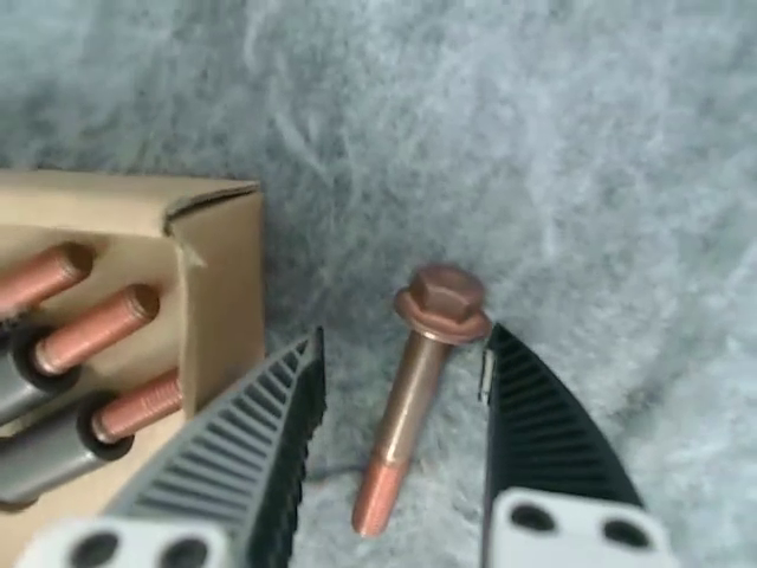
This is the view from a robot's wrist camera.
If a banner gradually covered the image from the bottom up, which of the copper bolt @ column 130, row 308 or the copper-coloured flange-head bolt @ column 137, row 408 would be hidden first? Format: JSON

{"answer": "the copper-coloured flange-head bolt"}

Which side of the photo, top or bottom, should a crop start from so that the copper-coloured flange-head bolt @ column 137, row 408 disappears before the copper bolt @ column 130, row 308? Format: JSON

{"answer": "bottom"}

